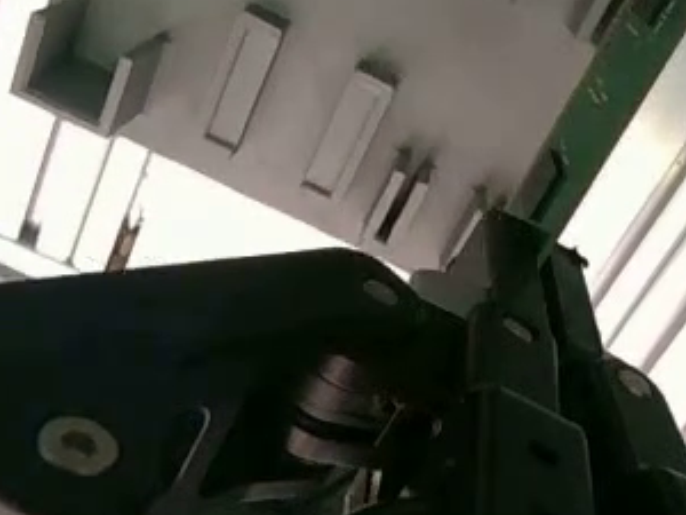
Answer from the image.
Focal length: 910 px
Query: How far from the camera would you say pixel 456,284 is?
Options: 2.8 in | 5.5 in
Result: 5.5 in
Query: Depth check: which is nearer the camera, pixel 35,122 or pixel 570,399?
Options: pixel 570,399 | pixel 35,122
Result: pixel 570,399
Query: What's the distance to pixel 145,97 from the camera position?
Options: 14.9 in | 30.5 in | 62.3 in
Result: 14.9 in
